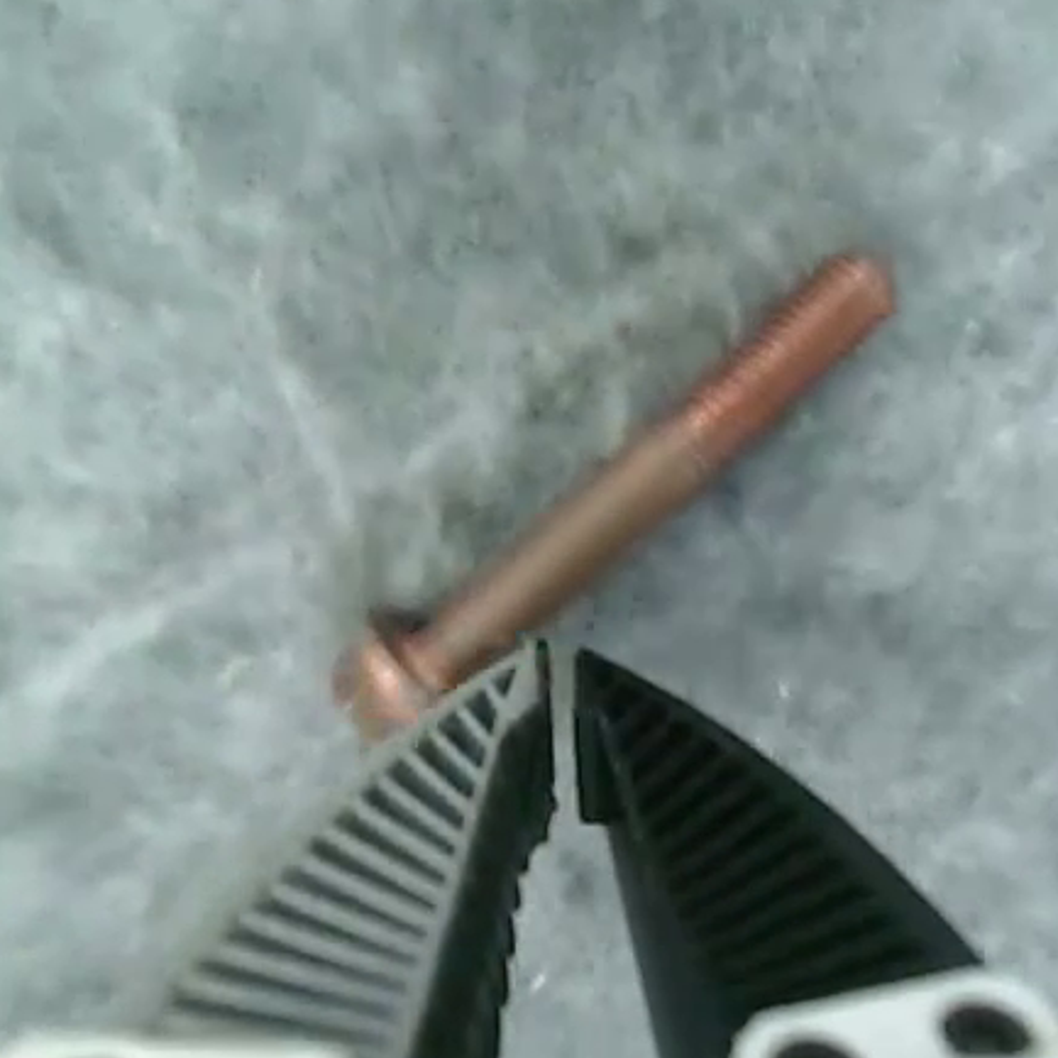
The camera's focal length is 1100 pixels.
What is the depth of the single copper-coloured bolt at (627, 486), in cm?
12.6
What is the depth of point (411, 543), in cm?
12.7
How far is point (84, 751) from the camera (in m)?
0.131
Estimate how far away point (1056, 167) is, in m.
0.120
